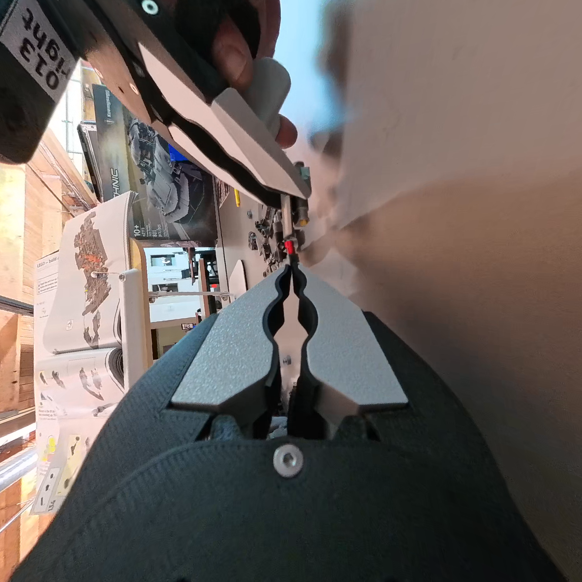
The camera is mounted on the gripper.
farther item, the spot at pixel column 432, row 152 vs the open picture booklet at column 88, row 283: The open picture booklet at column 88, row 283
the dark toy box at column 151, row 176 depth: 63.3 centimeters
camera-to-spot at pixel column 282, row 482 distance: 4.6 centimeters
the spot at pixel column 26, row 358 distance from lens: 405.2 centimeters
the spot at pixel column 424, row 290 camera range: 10.0 centimeters
the spot at pixel column 266, row 502 distance from viewpoint: 4.4 centimeters
